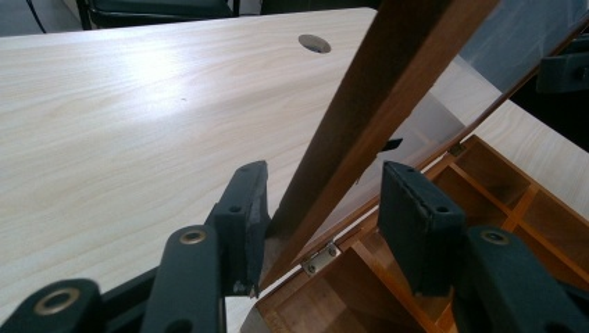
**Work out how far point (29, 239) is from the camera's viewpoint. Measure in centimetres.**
Close to 17.4 centimetres.

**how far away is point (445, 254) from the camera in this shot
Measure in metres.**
It's about 0.071 metres away.

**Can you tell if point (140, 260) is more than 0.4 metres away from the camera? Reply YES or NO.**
NO

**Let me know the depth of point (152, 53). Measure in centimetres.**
It's roughly 31.3 centimetres from the lens.

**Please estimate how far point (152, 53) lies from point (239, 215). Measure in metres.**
0.306 metres

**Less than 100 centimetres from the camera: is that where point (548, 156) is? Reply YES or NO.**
YES

